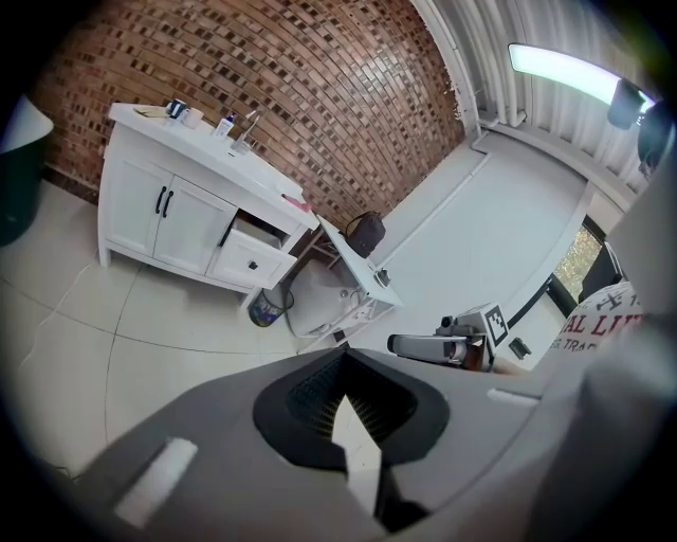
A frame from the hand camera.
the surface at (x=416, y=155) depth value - 1.256m
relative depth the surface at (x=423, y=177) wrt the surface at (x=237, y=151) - 0.768m
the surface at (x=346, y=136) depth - 0.946m
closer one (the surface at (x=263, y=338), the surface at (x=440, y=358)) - the surface at (x=440, y=358)
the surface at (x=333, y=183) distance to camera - 1.178m
